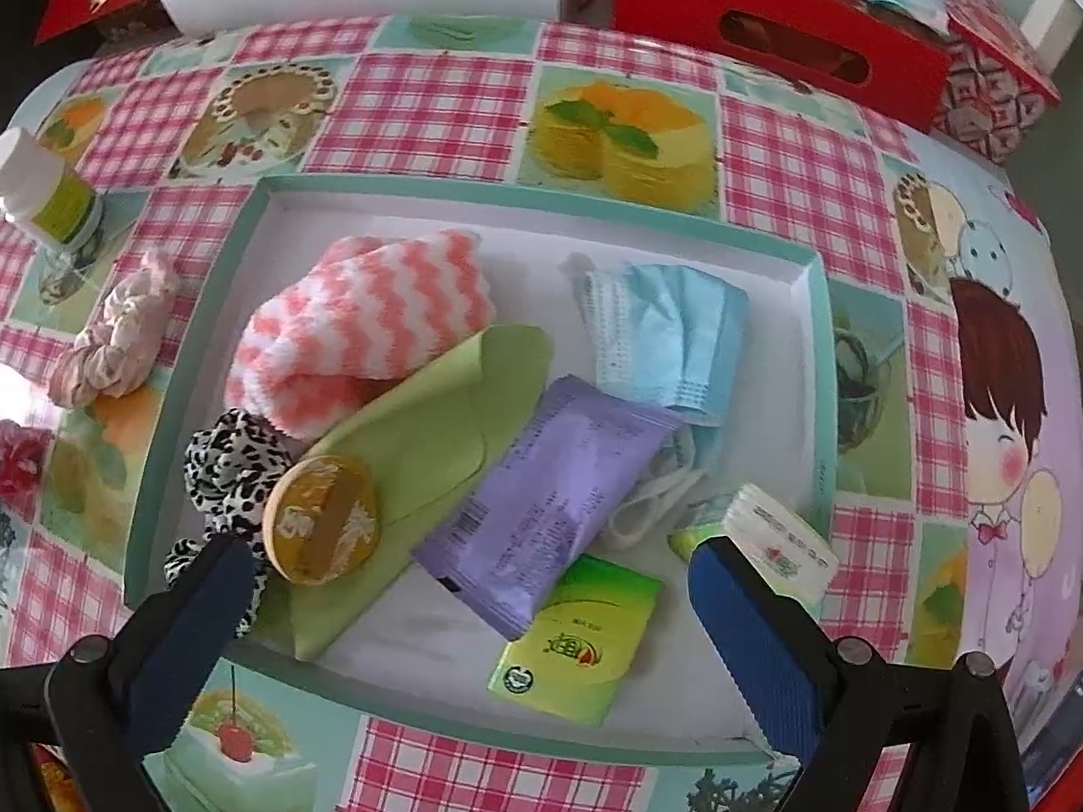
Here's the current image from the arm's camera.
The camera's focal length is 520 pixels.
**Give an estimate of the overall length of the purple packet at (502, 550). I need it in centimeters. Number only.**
9.7

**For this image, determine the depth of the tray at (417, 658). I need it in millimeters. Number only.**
197

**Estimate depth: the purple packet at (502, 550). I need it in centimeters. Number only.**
18.2

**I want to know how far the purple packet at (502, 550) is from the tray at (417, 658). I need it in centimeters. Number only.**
6.6

